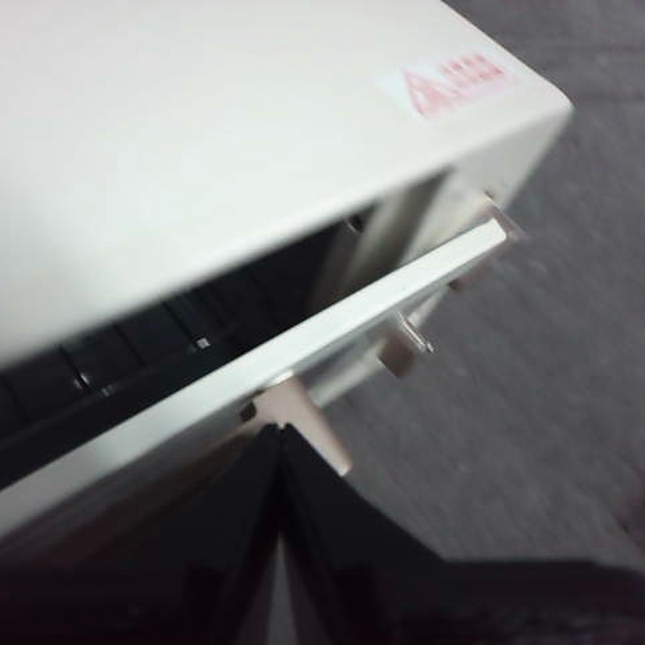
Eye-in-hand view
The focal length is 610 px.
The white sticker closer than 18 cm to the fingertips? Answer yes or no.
Yes.
